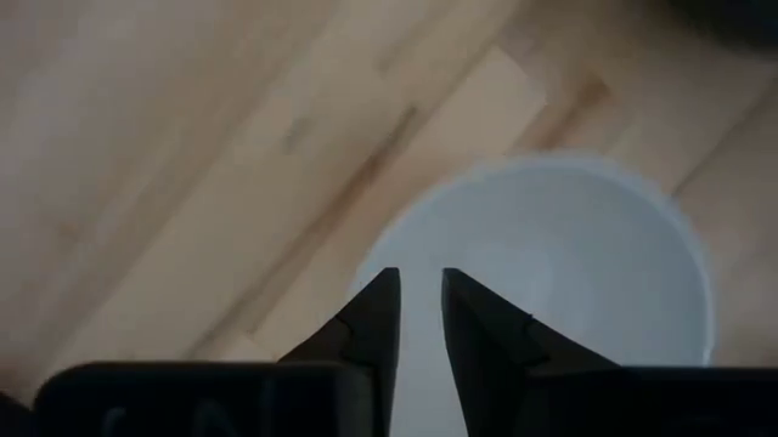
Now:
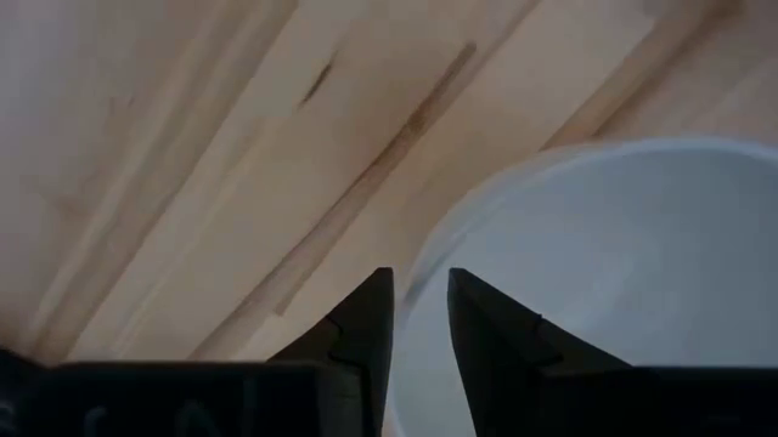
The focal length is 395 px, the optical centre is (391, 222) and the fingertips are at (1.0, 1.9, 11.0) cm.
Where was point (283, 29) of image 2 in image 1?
[268, 96]
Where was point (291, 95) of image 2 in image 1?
[271, 143]
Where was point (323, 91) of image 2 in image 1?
[298, 142]
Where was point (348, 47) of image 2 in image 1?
[318, 110]
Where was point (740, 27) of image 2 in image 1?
[616, 102]
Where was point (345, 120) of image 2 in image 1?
[315, 163]
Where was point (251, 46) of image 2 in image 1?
[241, 107]
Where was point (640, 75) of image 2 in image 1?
[543, 132]
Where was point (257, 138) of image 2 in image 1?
[241, 175]
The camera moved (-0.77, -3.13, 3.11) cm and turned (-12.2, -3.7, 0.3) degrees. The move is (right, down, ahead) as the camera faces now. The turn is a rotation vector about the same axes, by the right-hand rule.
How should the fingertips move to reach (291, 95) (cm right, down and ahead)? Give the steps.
Same point in image 1: (271, 143)
Lens distortion: small
Without the rotation = (271, 143) rotated by (12.2, 3.7, -0.3) degrees = (291, 53)
Disparity in y = 53 - 95 = -42 px
Pixels from centre = 53 - 222 = -169 px
Depth = (focal length × move down - pixels from centre × move ahead) / disparity = (395 × (-3.13) - (-169) × 3.11) / (-42) = (-1236.35 - (-525.59)) / (-42) = -710.76 / (-42) = 16.9 cm
Right of the camera = (x - centre x) × depth / focal length = (291 - 391) × 16.9 / 395 = -4.3 cm
Down from the camera = (y - centre y) × depth / focal length = (95 - 222) × 16.9 / 395 = -5.4 cm
From the fingertips = (right, down, depth) - fingertips = (-4.3, -5.4, 16.9) - (1.0, 1.9, 11.0) = (-5.3, -7.3, 5.9) cm
Would closing now pinch that exact spot? no
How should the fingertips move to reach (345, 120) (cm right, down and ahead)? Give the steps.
Same point in image 1: (315, 163)
Lens distortion: small
Without the rotation = (315, 163) rotated by (12.2, 3.7, -0.3) degrees = (337, 74)
Disparity in y = 74 - 120 = -46 px
Pixels from centre = 74 - 222 = -148 px
Depth = (focal length × move down - pixels from centre × move ahead) / disparity = (395 × (-3.13) - (-148) × 3.11) / (-46) = (-1236.35 - (-460.28)) / (-46) = -776.07 / (-46) = 16.9 cm
Right of the camera = (x - centre x) × depth / focal length = (345 - 391) × 16.9 / 395 = -2.0 cm
Down from the camera = (y - centre y) × depth / focal length = (120 - 222) × 16.9 / 395 = -4.4 cm
From the fingertips = (right, down, depth) - fingertips = (-2.0, -4.4, 16.9) - (1.0, 1.9, 11.0) = (-3.0, -6.3, 5.9) cm
Would closing now pinch that exact spot? no
